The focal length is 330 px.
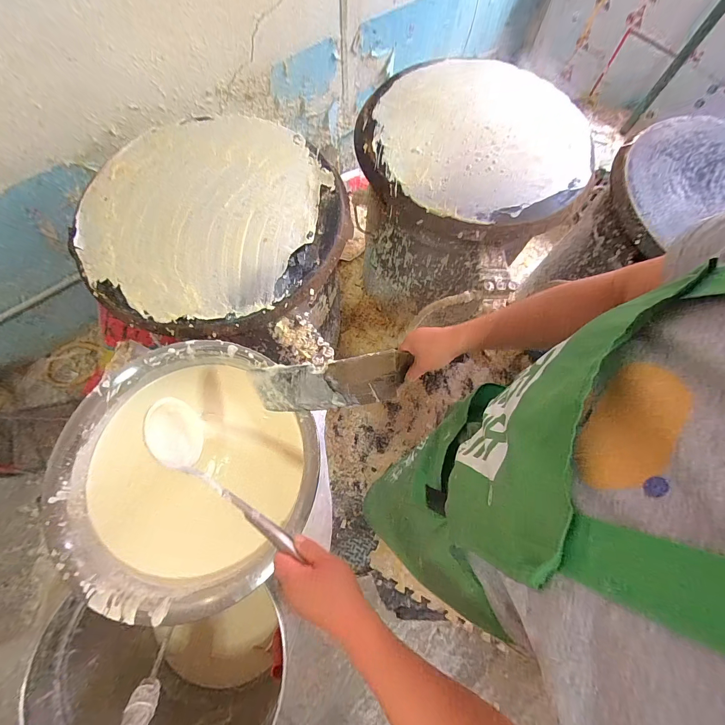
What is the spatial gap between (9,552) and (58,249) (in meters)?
1.135

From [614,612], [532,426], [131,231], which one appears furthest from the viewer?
[131,231]

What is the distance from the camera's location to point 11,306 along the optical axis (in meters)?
1.154

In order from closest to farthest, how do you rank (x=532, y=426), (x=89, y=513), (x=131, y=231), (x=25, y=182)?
1. (x=532, y=426)
2. (x=89, y=513)
3. (x=131, y=231)
4. (x=25, y=182)

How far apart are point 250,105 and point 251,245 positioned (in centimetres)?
73.8

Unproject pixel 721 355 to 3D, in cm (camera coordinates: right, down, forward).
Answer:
(18.9, -0.4, 17.1)

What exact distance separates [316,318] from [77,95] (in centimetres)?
82.3

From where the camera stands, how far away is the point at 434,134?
2.758 ft

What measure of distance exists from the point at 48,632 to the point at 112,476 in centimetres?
41.1

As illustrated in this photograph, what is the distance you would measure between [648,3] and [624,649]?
7.748 ft

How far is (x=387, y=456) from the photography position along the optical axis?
134.0cm

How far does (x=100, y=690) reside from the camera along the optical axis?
2.571 feet

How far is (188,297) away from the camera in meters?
0.699

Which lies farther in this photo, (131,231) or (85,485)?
(131,231)

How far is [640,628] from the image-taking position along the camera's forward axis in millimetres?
140

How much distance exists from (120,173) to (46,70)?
0.904 ft

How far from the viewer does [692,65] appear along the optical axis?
128.4 centimetres

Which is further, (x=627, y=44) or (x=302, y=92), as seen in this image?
(x=627, y=44)

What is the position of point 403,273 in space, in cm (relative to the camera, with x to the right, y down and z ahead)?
(14.4, -30.9, 112.9)

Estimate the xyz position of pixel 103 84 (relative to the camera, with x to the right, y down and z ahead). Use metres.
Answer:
(-0.677, -0.728, 0.852)

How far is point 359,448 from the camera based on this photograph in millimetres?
1346

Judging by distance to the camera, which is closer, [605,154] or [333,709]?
[333,709]

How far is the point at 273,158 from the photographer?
0.821 m
